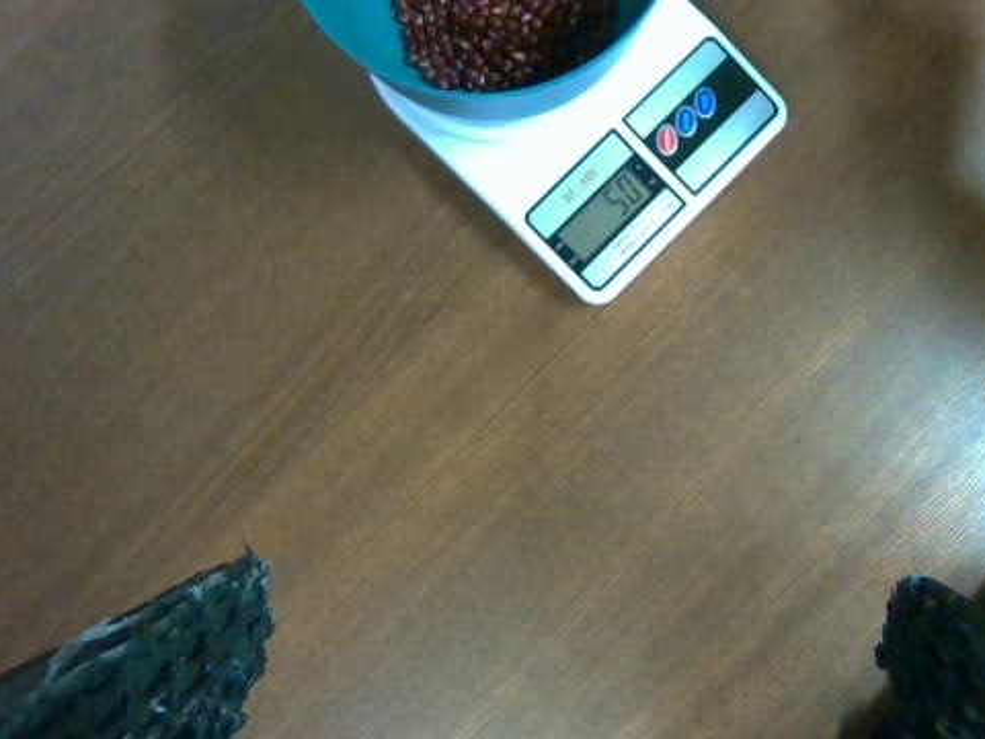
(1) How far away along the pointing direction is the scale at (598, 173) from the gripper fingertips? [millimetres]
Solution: roughly 287 millimetres
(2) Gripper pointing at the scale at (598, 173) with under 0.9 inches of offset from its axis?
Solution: yes
